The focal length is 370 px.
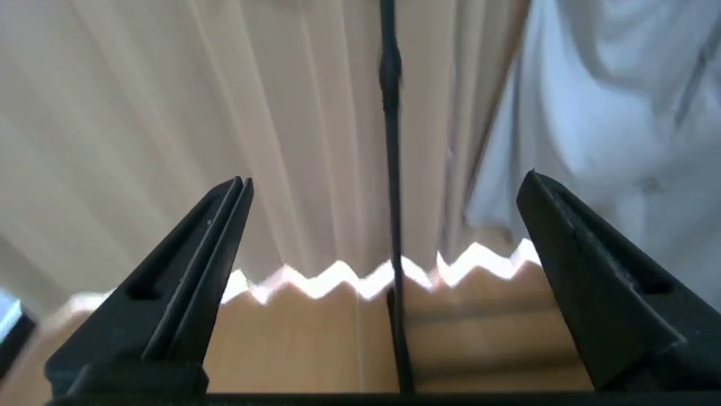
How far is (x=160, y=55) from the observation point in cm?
71.3

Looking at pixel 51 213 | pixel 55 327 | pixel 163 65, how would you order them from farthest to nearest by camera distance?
pixel 55 327
pixel 51 213
pixel 163 65

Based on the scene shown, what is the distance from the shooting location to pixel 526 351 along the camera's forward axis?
106.4cm

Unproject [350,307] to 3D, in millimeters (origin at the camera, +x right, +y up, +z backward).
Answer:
(-27, -340, -1222)

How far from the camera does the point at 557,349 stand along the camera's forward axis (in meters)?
1.059

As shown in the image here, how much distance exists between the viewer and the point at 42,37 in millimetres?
676

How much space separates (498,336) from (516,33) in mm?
837

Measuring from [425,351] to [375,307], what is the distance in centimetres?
20.8

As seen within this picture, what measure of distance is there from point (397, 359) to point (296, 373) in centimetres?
30.4

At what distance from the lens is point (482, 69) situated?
77.5 cm

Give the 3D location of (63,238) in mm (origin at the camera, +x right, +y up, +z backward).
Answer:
(-892, -100, -1094)

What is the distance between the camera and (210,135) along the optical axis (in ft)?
2.829

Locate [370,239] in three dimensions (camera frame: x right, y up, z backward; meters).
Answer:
(0.034, -0.107, -1.142)

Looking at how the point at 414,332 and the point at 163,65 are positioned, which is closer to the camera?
the point at 163,65

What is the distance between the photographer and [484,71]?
0.782 meters

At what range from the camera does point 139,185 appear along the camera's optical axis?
3.123ft

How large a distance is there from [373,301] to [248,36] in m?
0.877

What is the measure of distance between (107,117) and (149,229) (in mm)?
390

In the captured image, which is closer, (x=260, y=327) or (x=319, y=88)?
(x=319, y=88)

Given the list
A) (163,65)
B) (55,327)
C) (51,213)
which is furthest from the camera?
(55,327)

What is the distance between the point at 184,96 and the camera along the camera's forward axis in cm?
78.2

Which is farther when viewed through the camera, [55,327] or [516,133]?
[55,327]

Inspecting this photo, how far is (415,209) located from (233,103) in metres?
0.561
